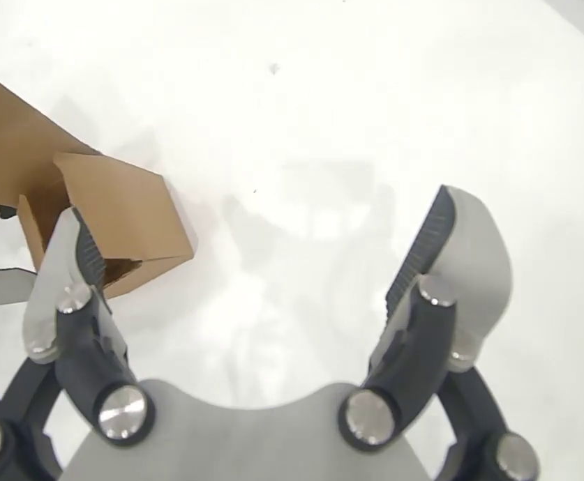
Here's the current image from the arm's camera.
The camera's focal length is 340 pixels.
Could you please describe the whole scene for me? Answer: The view looks down past the two open fingers of a gripper onto a bright white surface. An open brown cardboard box sits on the left, partly cut off by the edge of the photo. The middle of the surface is mostly empty, with a few faint shadows and small specks.
The spot at (459,239) and the spot at (158,274): which of them is farther from the lens? Answer: the spot at (158,274)
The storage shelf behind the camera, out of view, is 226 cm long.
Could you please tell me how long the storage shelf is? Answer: It is 226 cm long.
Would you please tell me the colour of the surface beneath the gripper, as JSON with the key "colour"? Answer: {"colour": "white"}
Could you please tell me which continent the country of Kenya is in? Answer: Kenya is in Africa.
Could you estimate how far the spot at (542,24) is from the camera, in millimeters? Answer: about 240 millimeters
At what distance from the camera does the carton seen at (112,213) appear, in millimeters? Answer: about 198 millimeters
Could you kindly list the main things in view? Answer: A two-fingered gripper, an open cardboard box and a white surface are in view.
